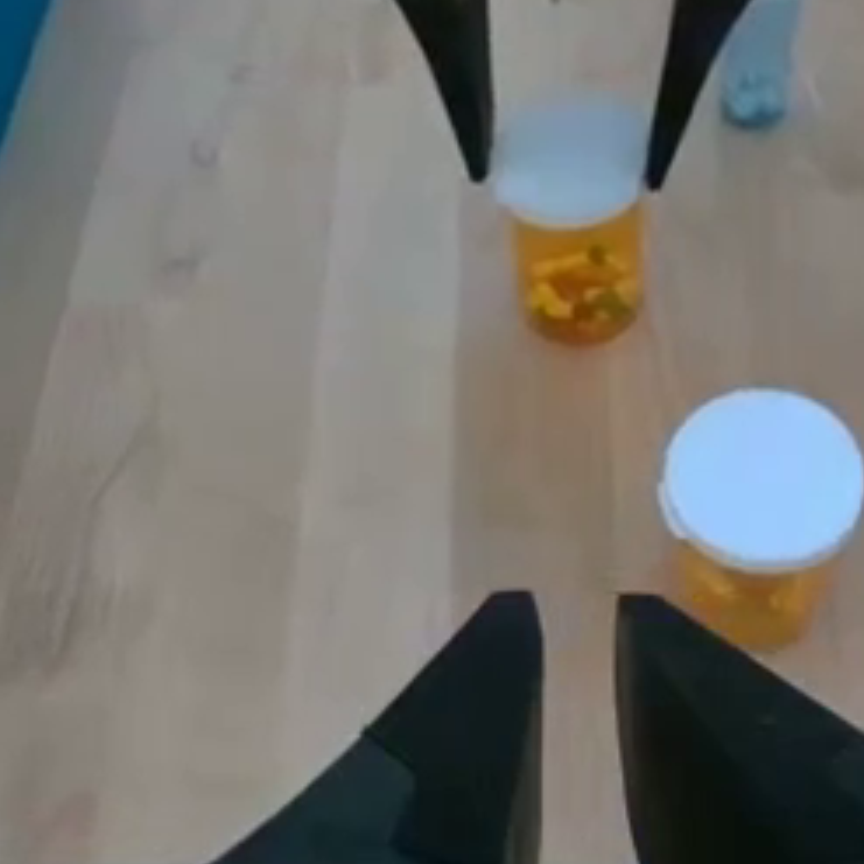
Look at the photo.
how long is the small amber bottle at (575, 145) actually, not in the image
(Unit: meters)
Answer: 0.072 m
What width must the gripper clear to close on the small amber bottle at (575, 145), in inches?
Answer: 1.5 in
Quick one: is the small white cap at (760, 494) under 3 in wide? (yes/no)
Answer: yes
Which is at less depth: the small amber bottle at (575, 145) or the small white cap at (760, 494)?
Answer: the small white cap
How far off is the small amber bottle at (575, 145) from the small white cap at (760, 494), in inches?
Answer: 4.7 in
